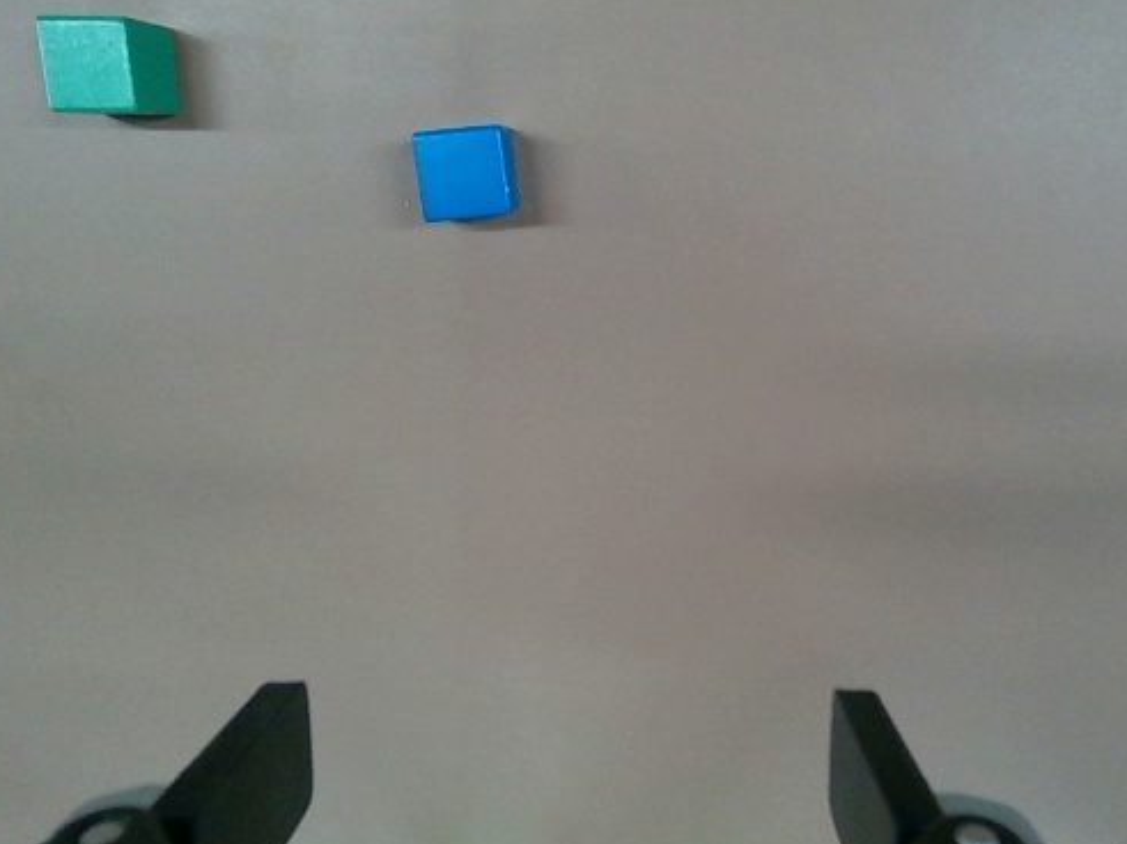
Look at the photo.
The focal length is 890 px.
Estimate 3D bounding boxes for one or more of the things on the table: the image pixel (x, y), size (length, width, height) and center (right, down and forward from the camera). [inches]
green cube: [109, 65], [2.2, 2.0, 2.1], [-9.9, -7.9, 20.4] in

